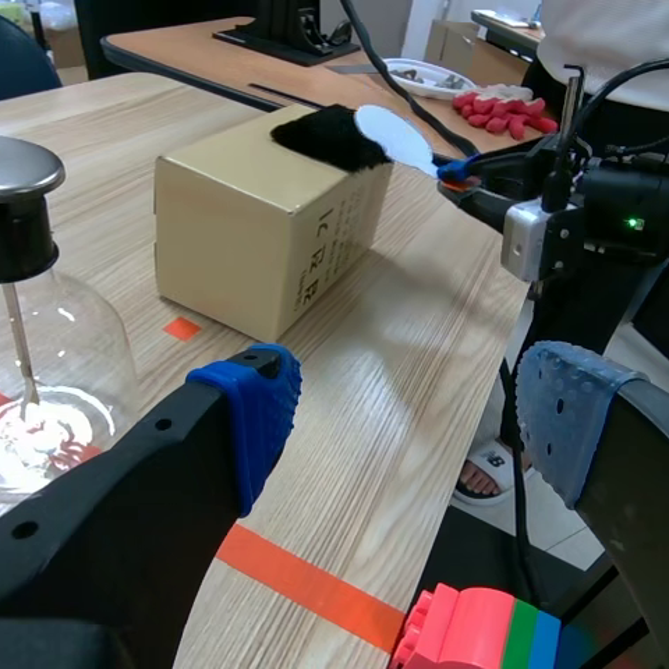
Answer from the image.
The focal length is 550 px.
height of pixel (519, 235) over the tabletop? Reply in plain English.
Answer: Measured up from the tabletop, pixel (519, 235) is at 12.0 cm.
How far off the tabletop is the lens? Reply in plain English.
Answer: The lens's height over the tabletop is 25.5 cm.
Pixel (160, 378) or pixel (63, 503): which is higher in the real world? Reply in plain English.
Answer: The one that's higher is pixel (63, 503).
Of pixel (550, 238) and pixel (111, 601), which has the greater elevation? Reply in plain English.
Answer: Of pixel (550, 238) and pixel (111, 601), pixel (111, 601) is higher.
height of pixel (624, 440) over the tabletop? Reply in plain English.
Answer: Pixel (624, 440) is 18.9 cm above the tabletop.
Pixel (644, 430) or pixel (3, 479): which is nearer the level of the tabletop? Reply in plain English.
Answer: The one that's lower is pixel (3, 479).
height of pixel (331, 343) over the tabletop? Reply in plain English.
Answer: Pixel (331, 343) is 0.0 cm above the tabletop.
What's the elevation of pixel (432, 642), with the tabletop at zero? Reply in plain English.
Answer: Relative to the tabletop, the height of pixel (432, 642) is 3.2 cm.
